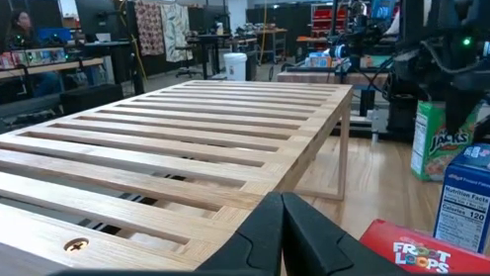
Pushing the blue cereal box at x=477, y=169 to the red box at x=418, y=252 moves it, in depth from the camera, closer
With respect to the fingertips, the red box at x=418, y=252 shows up on the right side of the frame.
The blue cereal box at x=477, y=169 is out of line with the gripper, and to fix that it must be moved in the image to the left.
Vertical direction in the photo, the blue cereal box at x=477, y=169 to the red box at x=418, y=252: down.
